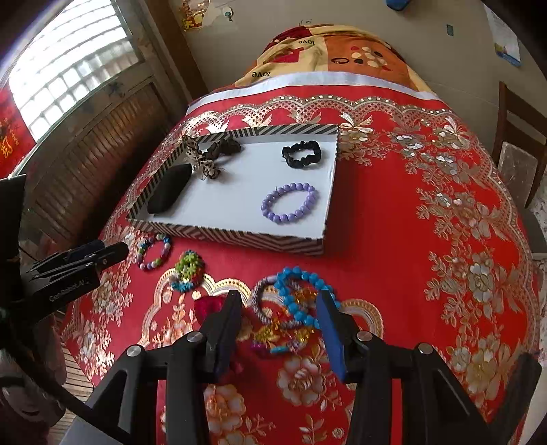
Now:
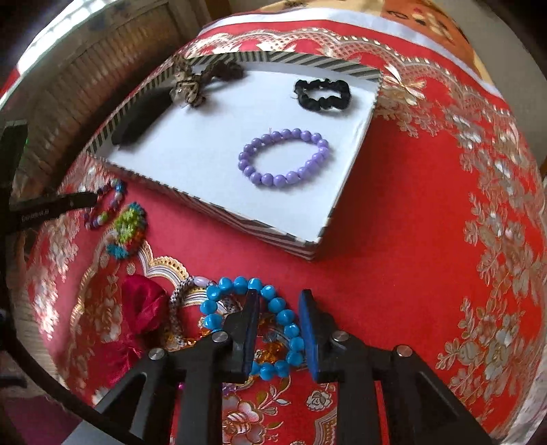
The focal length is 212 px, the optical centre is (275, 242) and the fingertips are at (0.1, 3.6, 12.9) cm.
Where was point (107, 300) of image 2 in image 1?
[176, 324]
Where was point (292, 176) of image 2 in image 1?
[298, 212]
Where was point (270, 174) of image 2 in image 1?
[285, 214]
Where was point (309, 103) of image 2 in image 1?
[295, 163]
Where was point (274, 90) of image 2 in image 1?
[268, 158]
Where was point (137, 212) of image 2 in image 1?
[195, 254]
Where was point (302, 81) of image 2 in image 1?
[286, 147]
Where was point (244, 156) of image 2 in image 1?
[265, 207]
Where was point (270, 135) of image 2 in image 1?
[277, 190]
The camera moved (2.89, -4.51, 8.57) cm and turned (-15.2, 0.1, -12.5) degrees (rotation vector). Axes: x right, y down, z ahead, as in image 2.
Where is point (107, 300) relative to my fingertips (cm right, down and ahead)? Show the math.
Same point in image 1: (176, 324)
Lens distortion: too large to triangulate
Estimated depth: about 15.0 cm
Right of the camera: about -16.1 cm
Down from the camera: about 5.5 cm
From the fingertips = (right, down, depth) - fingertips = (-16.1, 5.5, 15.0) - (0.1, 3.6, 12.9) = (-16.2, 1.9, 2.1) cm
Between the fingers? no
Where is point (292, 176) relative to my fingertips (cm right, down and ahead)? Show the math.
Same point in image 1: (298, 212)
Lens distortion: small
With the camera's turn undone = (298, 212) rotated by (15.2, -0.1, 12.5) degrees = (312, 158)
Parallax in x = 312 - 292 = 20 px
Pixels from centre = 312 - 275 = 37 px
Depth = (focal length * move right - pixels from centre * move ahead) / parallax = (212 * 2.89 - 37 * 8.57) / 20 = (612.68 - 317.09) / 20 = 295.59 / 20 = 14.8 cm
Right of the camera: about 1.3 cm
Down from the camera: about -4.8 cm
From the fingertips = (right, down, depth) - fingertips = (1.3, -4.8, 14.8) - (0.1, 3.6, 12.9) = (1.2, -8.4, 1.9) cm
Between the fingers? no
